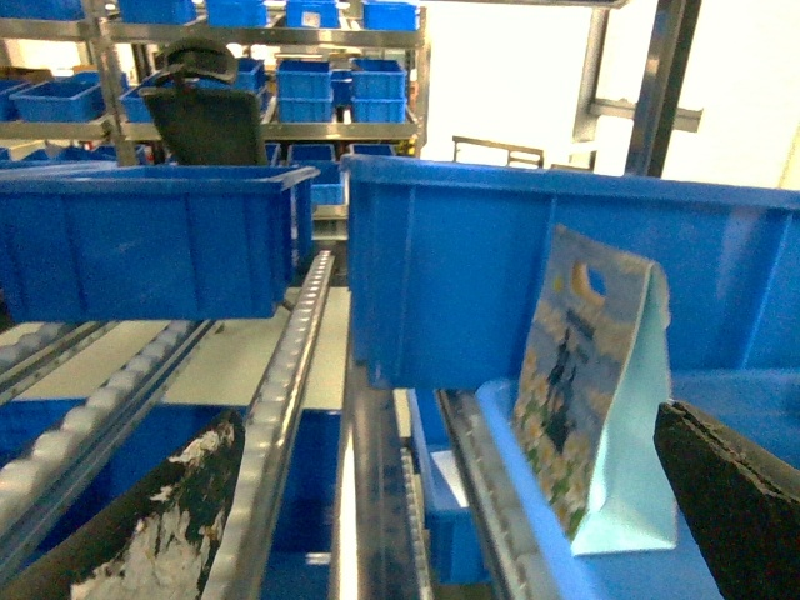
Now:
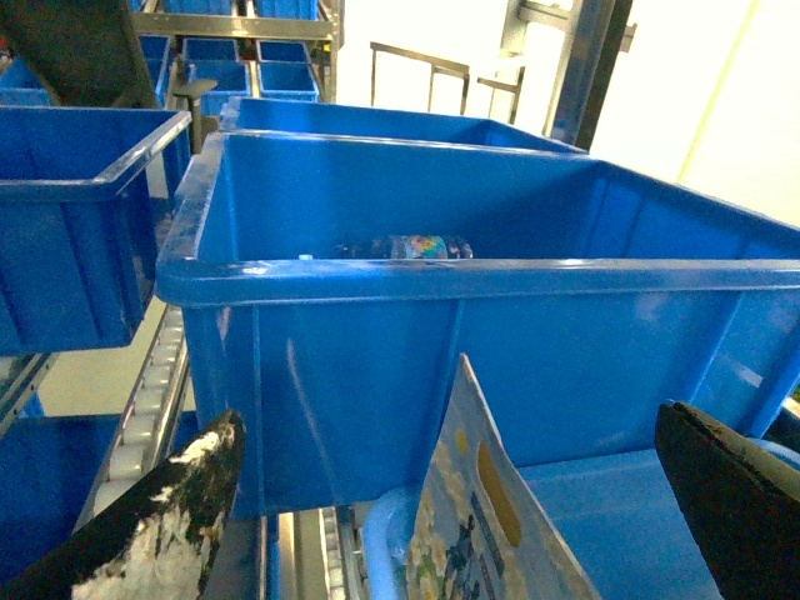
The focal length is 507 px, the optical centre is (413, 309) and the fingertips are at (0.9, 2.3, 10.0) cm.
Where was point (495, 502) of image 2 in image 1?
[585, 295]
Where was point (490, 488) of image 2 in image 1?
[582, 290]
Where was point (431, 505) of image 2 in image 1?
[534, 354]
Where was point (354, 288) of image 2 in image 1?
[479, 176]
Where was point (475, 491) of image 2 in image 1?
[570, 307]
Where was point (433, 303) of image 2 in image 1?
[533, 200]
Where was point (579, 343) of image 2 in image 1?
[653, 248]
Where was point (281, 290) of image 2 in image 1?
[430, 173]
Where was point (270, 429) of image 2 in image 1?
[412, 299]
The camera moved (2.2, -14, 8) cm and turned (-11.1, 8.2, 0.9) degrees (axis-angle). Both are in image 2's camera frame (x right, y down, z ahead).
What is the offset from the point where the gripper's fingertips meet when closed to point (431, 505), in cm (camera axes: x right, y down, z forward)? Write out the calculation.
In image 1: (534, 354)
Lens distortion: small
Corrected for the turn = (534, 354) rotated by (11.1, -8.2, -0.9) degrees = (459, 254)
Shift in y = 254 - 505 = -251 px
Pixels from centre = 254 - 309 = -55 px
Depth = (focal length * move down - pixels from centre * move ahead) / shift = (507 * (-14) - (-55) * 8) / (-251) = (-7098 - (-440)) / (-251) = -6658 / (-251) = 26.5 cm
Right of the camera = (x - centre x) * depth / focal length = (431 - 413) * 26.5 / 507 = 0.9 cm
Down from the camera = (y - centre y) * depth / focal length = (505 - 309) * 26.5 / 507 = 10.2 cm
Offset = (right, down, depth) - fingertips = (0.9, 10.2, 26.5) - (0.9, 2.3, 10.0) = (0.0, 7.9, 16.5) cm
Between the fingers? no
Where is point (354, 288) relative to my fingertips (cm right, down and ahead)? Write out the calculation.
In image 1: (479, 176)
Lens distortion: small
Corrected for the turn = (479, 176) rotated by (11.1, -8.2, -0.9) degrees = (405, 65)
Shift in y = 65 - 288 = -223 px
Pixels from centre = 65 - 309 = -244 px
Depth = (focal length * move down - pixels from centre * move ahead) / shift = (507 * (-14) - (-244) * 8) / (-223) = (-7098 - (-1952)) / (-223) = -5146 / (-223) = 23.1 cm
Right of the camera = (x - centre x) * depth / focal length = (354 - 413) * 23.1 / 507 = -2.7 cm
Down from the camera = (y - centre y) * depth / focal length = (288 - 309) * 23.1 / 507 = -1.0 cm
Offset = (right, down, depth) - fingertips = (-2.7, -1.0, 23.1) - (0.9, 2.3, 10.0) = (-3.6, -3.3, 13.1) cm
Between the fingers? no
